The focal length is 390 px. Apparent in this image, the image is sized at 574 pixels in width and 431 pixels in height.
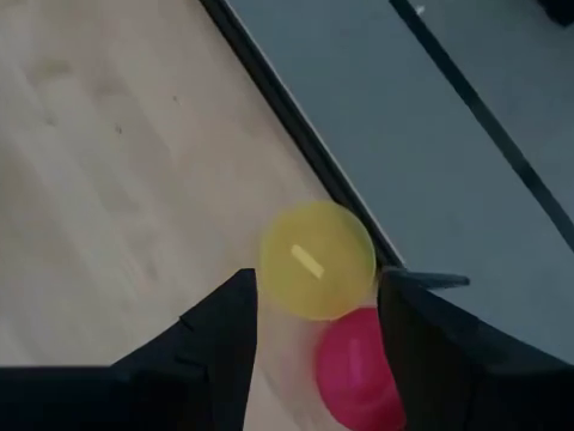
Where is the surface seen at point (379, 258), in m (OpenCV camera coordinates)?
(0.103, 0.047, 0.439)

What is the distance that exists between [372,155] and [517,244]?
604 millimetres

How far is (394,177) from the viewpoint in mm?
1316

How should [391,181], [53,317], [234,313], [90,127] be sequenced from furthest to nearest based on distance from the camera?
1. [391,181]
2. [90,127]
3. [53,317]
4. [234,313]

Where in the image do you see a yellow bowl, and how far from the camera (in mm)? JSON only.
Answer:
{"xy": [317, 259], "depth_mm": 427}

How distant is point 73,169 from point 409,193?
112.1cm

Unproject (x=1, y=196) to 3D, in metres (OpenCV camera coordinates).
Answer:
(-0.278, -0.018, 0.369)

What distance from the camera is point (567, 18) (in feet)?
5.108

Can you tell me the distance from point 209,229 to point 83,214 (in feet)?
0.415

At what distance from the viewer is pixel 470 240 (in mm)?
1337

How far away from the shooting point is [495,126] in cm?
145.6

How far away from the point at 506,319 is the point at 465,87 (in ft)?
2.726

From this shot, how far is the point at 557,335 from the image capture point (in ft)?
4.390

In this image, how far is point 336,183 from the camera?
1.435 feet

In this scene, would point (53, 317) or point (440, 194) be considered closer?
point (53, 317)

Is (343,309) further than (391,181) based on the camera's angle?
No

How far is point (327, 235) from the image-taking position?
431mm

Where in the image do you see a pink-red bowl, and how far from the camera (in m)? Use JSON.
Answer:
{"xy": [361, 366], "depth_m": 0.407}

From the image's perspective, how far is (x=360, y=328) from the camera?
0.415 m
